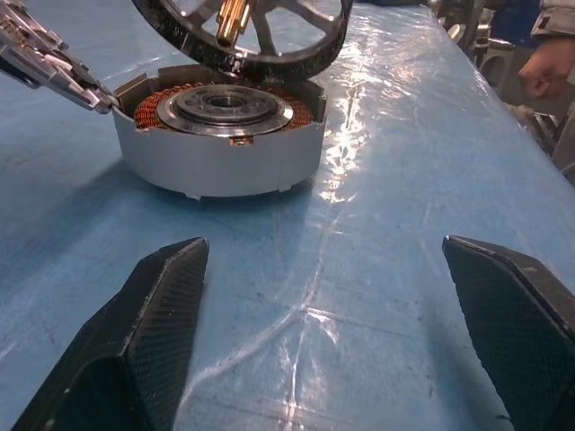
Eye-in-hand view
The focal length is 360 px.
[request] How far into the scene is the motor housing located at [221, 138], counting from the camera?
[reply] About 0.118m.
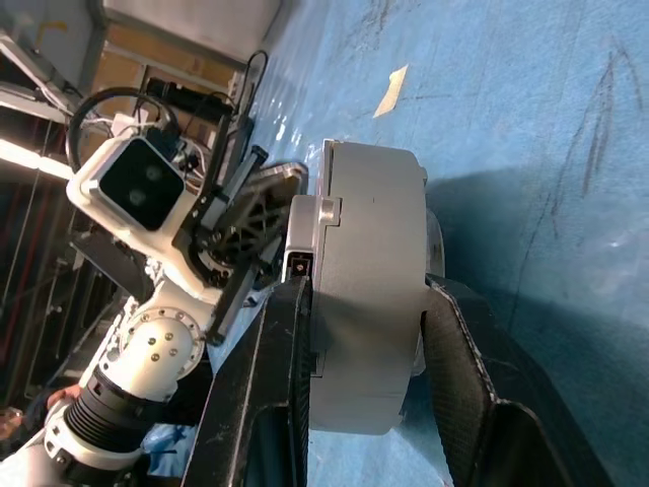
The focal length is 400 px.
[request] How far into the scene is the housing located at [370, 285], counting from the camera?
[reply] About 0.091m.
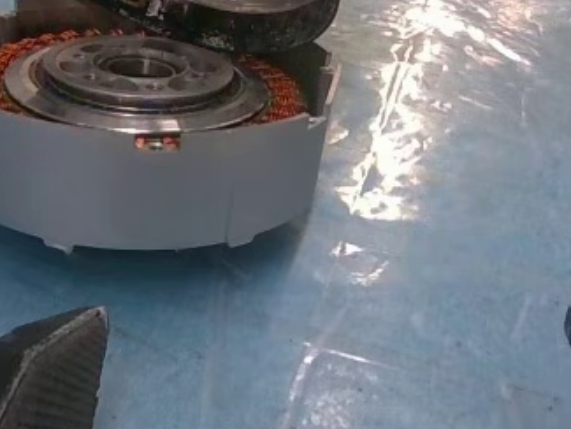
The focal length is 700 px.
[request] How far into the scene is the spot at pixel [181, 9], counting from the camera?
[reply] About 0.165m.
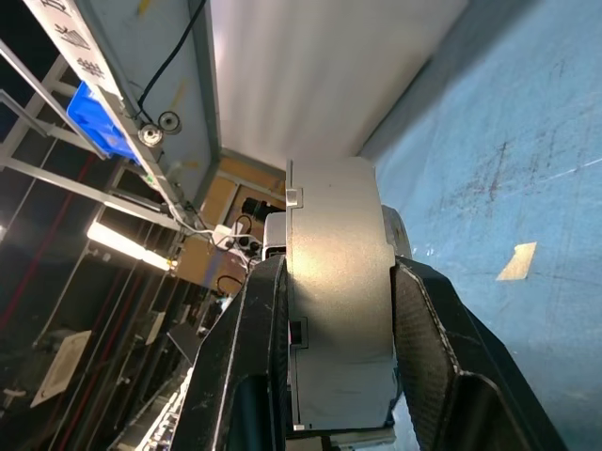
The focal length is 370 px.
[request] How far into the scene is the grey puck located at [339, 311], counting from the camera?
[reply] About 0.089m.
